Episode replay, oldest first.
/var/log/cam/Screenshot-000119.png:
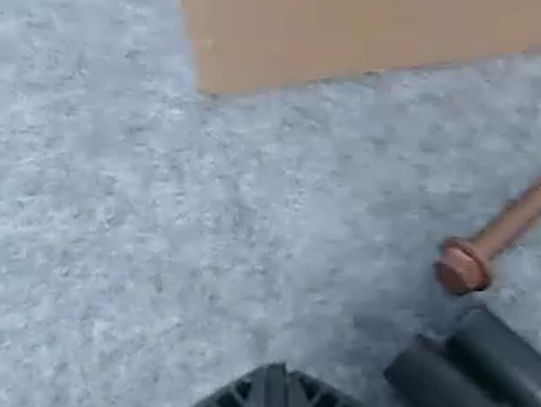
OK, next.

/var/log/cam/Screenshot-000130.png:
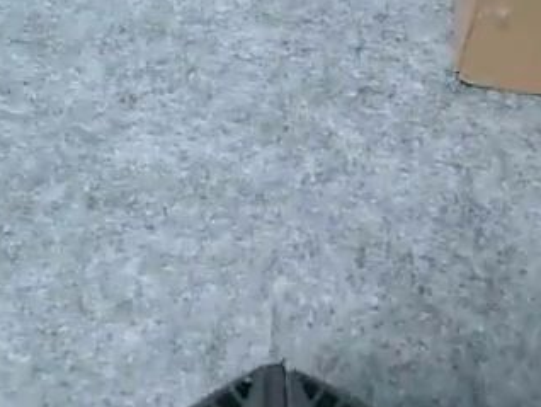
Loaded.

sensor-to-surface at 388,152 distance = 9.0 inches.
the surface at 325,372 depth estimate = 7.3 inches.
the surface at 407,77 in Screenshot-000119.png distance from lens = 11.5 inches.
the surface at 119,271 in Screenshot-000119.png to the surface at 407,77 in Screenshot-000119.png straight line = 5.1 inches.
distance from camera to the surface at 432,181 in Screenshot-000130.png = 8.8 inches.
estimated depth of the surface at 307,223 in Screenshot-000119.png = 10.4 inches.
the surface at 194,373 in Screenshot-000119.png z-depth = 9.5 inches.
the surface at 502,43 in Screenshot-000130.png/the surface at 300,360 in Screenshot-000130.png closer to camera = The surface at 300,360 in Screenshot-000130.png.
